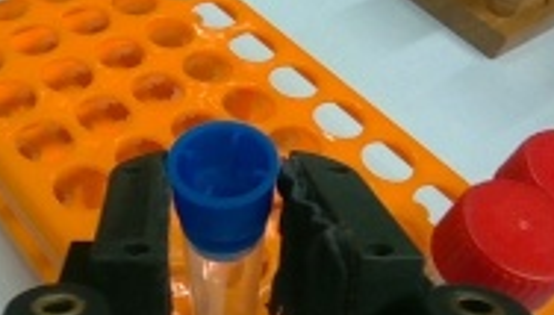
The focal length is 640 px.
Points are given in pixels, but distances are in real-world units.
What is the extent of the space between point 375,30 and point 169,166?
27.4 centimetres

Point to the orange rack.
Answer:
[45, 54]

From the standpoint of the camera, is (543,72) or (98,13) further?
(543,72)

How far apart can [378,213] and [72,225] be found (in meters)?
0.113

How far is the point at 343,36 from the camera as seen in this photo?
34.6cm

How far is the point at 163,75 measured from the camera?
8.89 inches

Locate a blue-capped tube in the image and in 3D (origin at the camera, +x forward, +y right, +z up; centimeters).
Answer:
(222, 178), at (10.7, -0.9, -0.4)

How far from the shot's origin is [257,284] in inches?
4.80

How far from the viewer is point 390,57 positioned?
13.47 inches

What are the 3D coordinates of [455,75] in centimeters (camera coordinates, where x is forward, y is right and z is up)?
(34.5, 8.8, 4.1)

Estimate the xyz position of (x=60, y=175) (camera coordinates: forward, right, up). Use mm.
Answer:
(188, -66, -5)

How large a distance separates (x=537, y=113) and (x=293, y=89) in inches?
5.75

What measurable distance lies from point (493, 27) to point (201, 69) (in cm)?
18.1

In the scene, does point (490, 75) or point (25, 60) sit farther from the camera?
point (490, 75)

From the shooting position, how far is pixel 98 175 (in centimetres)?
19.2

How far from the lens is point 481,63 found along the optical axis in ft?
1.167

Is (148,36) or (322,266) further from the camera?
(148,36)

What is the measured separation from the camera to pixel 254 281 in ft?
0.388

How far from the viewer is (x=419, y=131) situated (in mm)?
311
